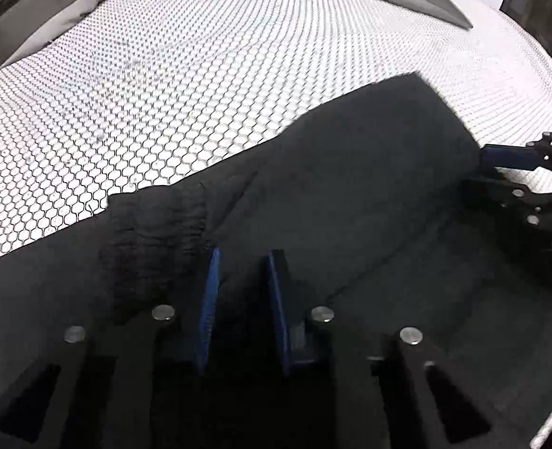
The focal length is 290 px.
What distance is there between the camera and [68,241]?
119 millimetres

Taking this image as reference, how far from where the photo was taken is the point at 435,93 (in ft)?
0.752

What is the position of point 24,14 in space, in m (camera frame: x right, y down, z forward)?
(-0.338, -0.277, 0.204)

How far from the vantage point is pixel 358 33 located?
296mm

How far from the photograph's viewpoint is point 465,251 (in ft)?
0.475

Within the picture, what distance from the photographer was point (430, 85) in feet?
0.778

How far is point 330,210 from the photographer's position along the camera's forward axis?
0.454ft

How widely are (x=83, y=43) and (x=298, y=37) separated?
0.259 m

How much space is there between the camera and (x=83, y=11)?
0.264 meters

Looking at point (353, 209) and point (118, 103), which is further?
point (118, 103)

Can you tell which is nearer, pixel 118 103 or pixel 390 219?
pixel 390 219

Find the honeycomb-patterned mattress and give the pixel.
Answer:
(108,97)

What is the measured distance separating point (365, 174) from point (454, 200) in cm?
6.8

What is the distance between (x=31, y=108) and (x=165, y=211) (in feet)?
0.735

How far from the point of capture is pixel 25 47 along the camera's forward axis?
0.230 m

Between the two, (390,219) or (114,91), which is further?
(114,91)

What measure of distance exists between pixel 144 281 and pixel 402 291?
0.377 ft

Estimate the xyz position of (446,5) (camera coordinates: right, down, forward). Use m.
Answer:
(0.365, -0.418, 0.392)
